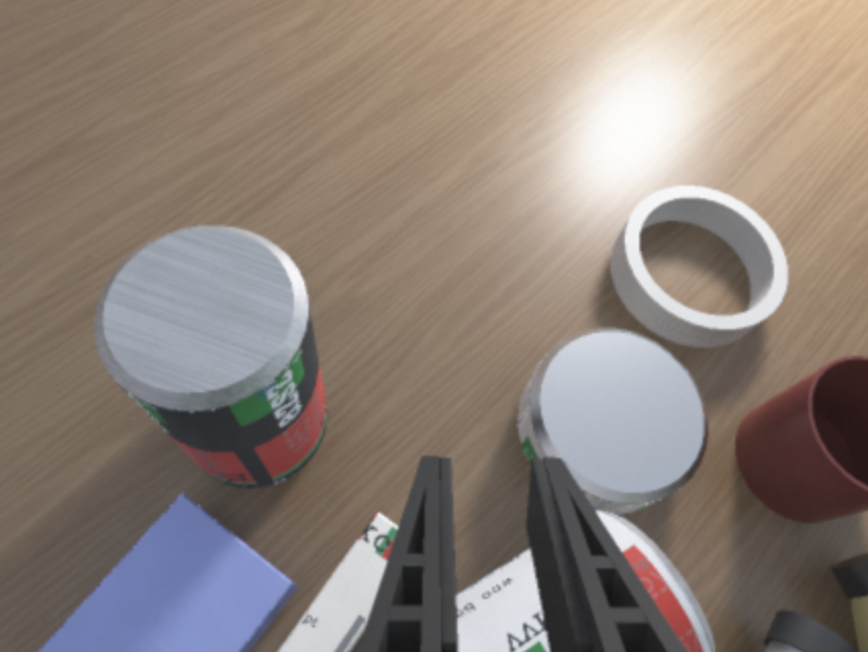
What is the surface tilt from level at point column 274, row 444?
90°.
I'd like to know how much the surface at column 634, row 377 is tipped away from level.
0°.
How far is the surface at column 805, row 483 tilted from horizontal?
90°.
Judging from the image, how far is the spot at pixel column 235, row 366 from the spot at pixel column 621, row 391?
18.1 centimeters.
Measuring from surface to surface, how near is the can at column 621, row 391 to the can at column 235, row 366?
9.3 centimeters.
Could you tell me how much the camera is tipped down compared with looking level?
64°.
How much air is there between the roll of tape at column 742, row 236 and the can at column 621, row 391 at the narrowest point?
2.5 centimeters.
